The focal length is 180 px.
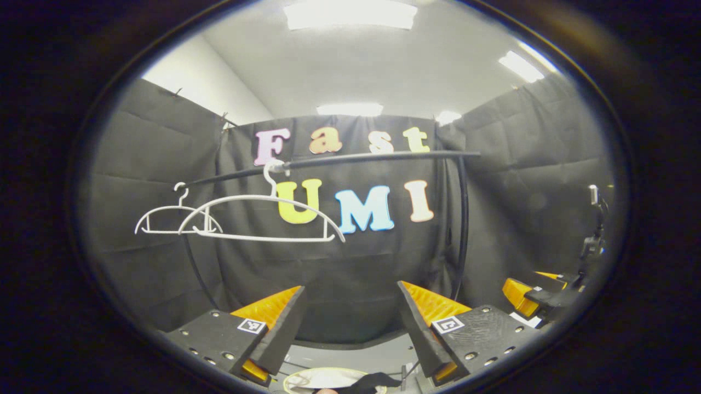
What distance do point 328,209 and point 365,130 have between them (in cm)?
57.2

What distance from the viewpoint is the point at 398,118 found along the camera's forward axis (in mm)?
974

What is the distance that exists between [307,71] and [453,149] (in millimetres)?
2232

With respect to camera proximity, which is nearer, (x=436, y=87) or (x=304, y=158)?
(x=304, y=158)

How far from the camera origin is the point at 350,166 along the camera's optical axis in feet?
3.14

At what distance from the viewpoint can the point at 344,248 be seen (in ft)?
3.21

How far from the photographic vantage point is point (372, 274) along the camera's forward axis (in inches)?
38.50

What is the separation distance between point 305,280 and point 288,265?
0.488ft

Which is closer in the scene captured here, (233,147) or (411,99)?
(233,147)

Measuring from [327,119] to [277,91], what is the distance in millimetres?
2045

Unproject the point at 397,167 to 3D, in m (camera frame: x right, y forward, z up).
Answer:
(0.278, 0.953, 0.210)

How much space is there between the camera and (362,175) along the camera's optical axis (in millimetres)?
953

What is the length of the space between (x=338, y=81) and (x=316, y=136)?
1.94m

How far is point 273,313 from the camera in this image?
10.5 cm

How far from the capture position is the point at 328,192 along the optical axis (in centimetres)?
94.9

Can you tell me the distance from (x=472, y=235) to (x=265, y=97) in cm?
337.4

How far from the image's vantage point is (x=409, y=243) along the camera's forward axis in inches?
38.05

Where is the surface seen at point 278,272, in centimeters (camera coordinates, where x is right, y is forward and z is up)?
(-44.5, 95.1, -52.5)

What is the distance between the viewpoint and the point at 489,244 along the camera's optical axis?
0.79 meters

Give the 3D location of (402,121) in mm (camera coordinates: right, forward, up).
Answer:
(342, 973, 562)

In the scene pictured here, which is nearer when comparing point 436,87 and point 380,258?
point 380,258
